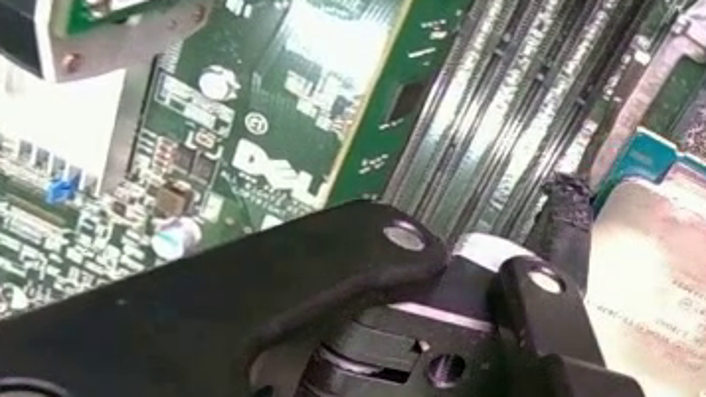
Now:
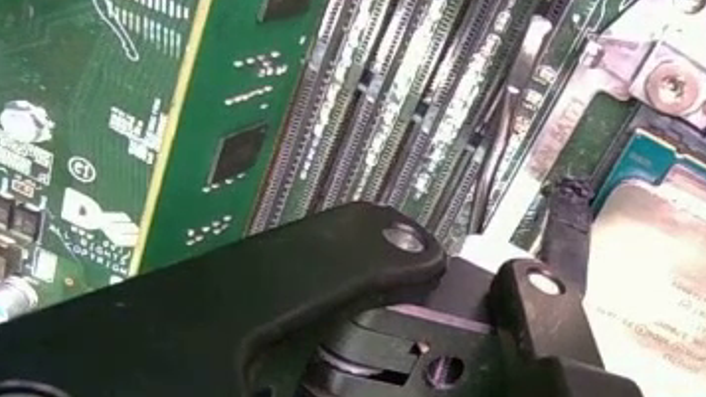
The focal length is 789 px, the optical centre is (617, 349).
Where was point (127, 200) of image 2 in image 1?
[291, 149]
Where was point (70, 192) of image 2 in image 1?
[243, 143]
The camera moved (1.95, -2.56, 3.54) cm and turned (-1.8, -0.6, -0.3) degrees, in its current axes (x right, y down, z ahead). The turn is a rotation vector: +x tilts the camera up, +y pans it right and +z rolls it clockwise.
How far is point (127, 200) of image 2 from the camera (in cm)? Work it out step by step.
In image 1: (291, 149)
Lens distortion: too large to triangulate
Depth by eye ~ 15.4 cm
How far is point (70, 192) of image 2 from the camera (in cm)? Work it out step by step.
In image 1: (243, 143)
Lens distortion: too large to triangulate
Depth by eye ~ 15.3 cm
